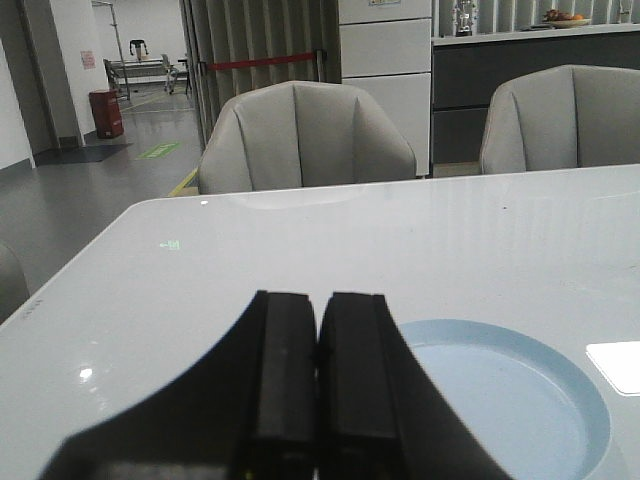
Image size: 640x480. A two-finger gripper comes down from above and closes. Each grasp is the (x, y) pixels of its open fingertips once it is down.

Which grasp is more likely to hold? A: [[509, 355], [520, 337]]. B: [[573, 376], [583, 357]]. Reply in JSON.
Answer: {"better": "A", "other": "off_balance"}

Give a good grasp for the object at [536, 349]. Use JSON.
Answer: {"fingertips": [[496, 360], [519, 328]]}

